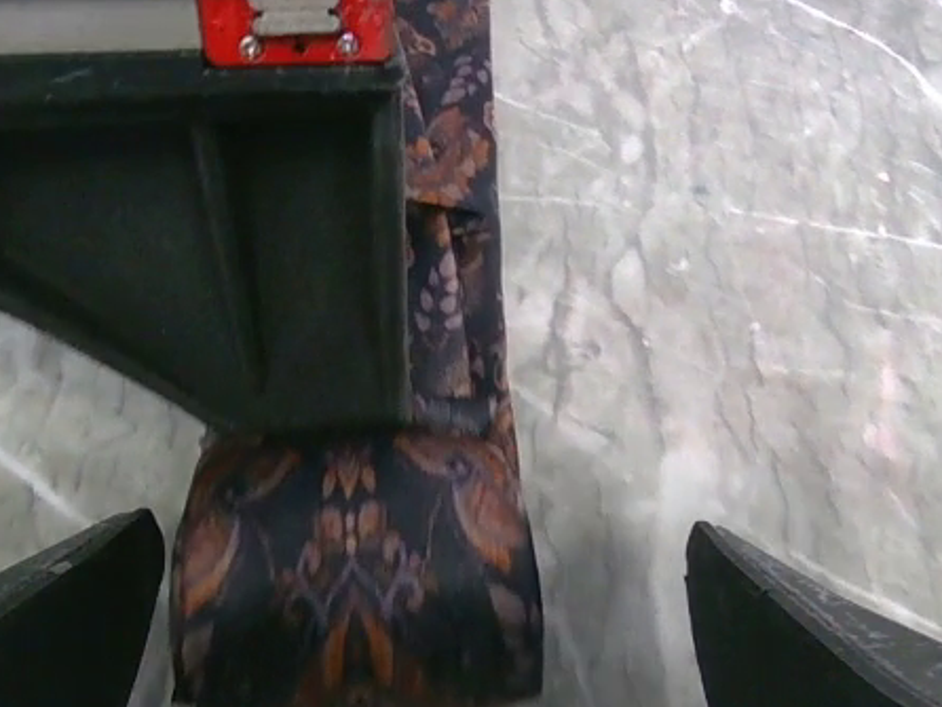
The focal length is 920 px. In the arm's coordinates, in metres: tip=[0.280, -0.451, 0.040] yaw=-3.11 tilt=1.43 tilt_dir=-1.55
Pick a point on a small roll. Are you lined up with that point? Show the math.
Small roll: pixel (355, 577)
Going straight down, the gripper lands at: (420, 540)
Error right in the picture: about -0.009 m
Error up in the picture: about -0.016 m
Picture right, in the arm's axes = (cos(yaw), sin(yaw)) = (cos(-3.11), sin(-3.11)) = (-1.000, -0.032)
Picture up, in the arm's axes = (-sin(yaw), cos(yaw)) = (0.032, -1.000)
Move = error right * picture right + error up * picture up = -0.009 * (-1.000, -0.032) + (-0.016) * (0.032, -1.000) = (0.008, 0.016) m
Target = tip + move = (0.280, -0.451) + (0.008, 0.016) = (0.288, -0.435) m
Distance to move = sqrt(0.008^2 + 0.016^2) = 0.018 m
Lined up (within 0.02 m)? 0.018 < 0.02, so yes
